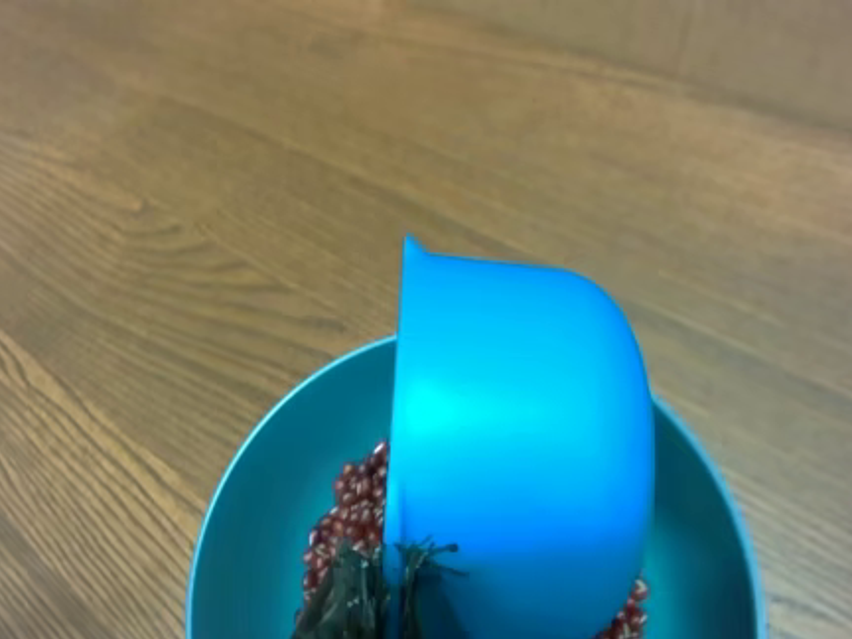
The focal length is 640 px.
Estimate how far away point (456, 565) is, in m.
0.10
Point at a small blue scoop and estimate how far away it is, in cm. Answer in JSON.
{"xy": [521, 397], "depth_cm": 10.0}
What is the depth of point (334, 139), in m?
0.43
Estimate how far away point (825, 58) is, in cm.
34.0
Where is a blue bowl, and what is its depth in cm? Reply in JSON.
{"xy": [320, 430], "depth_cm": 24.4}
